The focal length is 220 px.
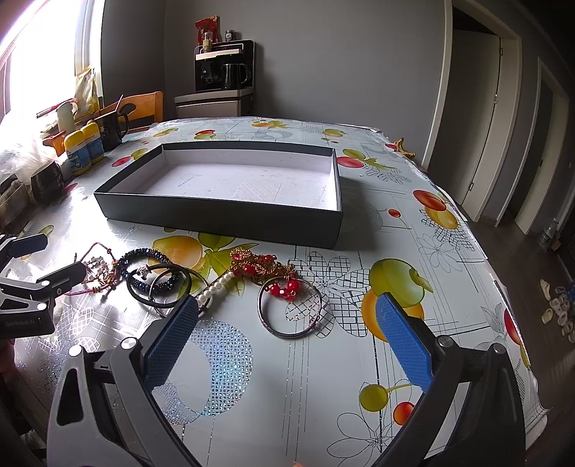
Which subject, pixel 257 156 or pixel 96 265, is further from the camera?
pixel 257 156

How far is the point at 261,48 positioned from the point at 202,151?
1.267 metres

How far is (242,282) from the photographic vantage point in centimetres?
16.8

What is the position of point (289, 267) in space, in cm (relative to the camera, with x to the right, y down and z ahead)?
(0.4, 2.5, 17.6)

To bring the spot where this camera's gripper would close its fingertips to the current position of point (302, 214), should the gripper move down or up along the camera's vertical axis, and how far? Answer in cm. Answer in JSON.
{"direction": "up", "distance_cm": 5.3}

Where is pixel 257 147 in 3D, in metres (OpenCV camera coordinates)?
(-0.041, -0.133, 0.312)

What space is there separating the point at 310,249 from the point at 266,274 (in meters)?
0.052

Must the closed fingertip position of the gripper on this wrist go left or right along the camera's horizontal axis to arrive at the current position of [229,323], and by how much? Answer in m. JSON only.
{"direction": "left", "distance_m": 0.039}

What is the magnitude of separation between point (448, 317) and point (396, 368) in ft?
0.235

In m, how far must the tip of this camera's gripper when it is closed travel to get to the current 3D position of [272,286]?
0.035

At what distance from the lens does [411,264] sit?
18.7 cm

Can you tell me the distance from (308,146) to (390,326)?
0.273 meters

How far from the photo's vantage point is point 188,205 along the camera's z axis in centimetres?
18.7

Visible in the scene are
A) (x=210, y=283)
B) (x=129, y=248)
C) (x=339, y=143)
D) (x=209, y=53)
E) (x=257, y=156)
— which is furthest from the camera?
(x=209, y=53)

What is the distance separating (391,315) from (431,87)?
170.3cm

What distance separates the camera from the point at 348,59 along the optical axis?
3.348 ft

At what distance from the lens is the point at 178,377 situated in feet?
0.346

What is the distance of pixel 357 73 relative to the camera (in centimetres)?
107.2

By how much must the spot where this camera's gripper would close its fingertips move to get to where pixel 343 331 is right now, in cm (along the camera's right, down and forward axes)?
(3.9, 2.9, 1.0)

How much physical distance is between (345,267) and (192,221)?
14.8 centimetres

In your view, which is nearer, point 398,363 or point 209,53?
point 398,363

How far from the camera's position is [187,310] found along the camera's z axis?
0.303 feet

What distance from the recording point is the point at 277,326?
0.141 metres

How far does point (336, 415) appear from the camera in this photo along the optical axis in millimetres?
94

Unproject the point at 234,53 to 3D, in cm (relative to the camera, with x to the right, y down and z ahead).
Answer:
(-29.5, -106.7, 94.2)

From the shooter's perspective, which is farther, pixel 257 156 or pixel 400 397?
pixel 257 156

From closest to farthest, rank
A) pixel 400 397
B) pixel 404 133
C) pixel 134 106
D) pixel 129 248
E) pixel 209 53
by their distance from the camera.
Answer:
pixel 400 397 < pixel 129 248 < pixel 134 106 < pixel 209 53 < pixel 404 133
